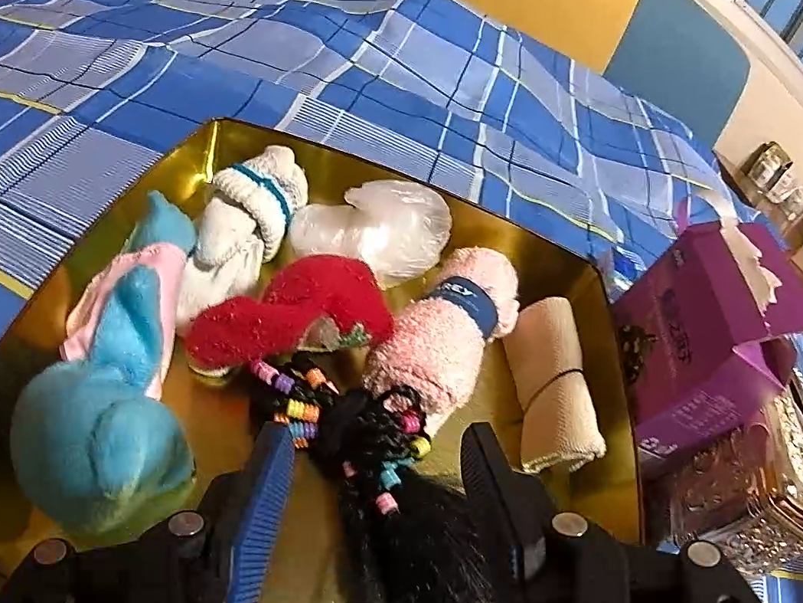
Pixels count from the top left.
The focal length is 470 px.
Using the camera axes x right, y up, z backward, what are the x, y, z coordinates of the blue plush toy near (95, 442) in inches?
Answer: (-3.2, -1.5, -4.6)
With axes x right, y up, z backward, give the vector in inches that goes from the camera to the red plush.
Answer: (-0.8, 0.1, -7.7)
Where would the tan fabric roll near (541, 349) be in the camera's coordinate system (x right, y up, z backward)? Give x, y, z in inches.
Answer: (3.7, -0.9, -10.0)
